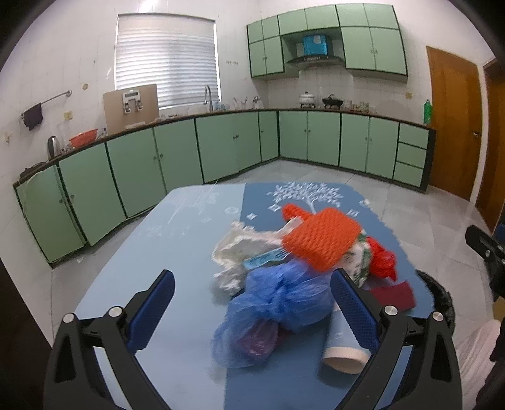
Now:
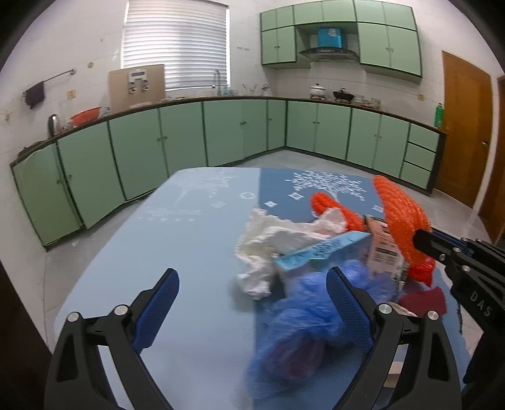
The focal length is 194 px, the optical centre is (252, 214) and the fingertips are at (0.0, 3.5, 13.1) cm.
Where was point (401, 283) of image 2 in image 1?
[362, 279]
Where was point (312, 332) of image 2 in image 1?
[258, 311]
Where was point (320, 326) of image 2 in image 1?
[263, 305]
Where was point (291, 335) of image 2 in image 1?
[242, 313]
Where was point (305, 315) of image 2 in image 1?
[251, 297]
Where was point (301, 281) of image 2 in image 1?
[251, 273]
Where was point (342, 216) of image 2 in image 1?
[301, 223]
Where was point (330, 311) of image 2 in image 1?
[271, 295]
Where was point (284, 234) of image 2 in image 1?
[248, 241]
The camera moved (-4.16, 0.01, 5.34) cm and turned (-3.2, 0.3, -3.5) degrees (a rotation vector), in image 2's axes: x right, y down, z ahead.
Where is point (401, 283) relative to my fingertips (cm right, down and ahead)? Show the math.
In image 1: (362, 279)
Lens distortion: too large to triangulate
Depth ≈ 17.5 cm
Right of the camera ≈ 18.4 cm
Down from the camera ≈ 8.6 cm
From the fingertips = (right, down, depth) - fingertips = (18.4, 8.6, 17.5) - (0.0, 3.5, 13.1) = (18.4, 5.1, 4.4) cm
Would closing now pinch that exact spot? no
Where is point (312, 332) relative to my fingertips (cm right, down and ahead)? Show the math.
In image 1: (258, 311)
Lens distortion: too large to triangulate
Depth ≈ 11.4 cm
Right of the camera ≈ 4.2 cm
Down from the camera ≈ 8.4 cm
From the fingertips = (right, down, depth) - fingertips = (4.2, 8.4, 11.4) - (0.0, 3.5, 13.1) = (4.2, 4.9, -1.7) cm
Would closing now pinch that exact spot? no
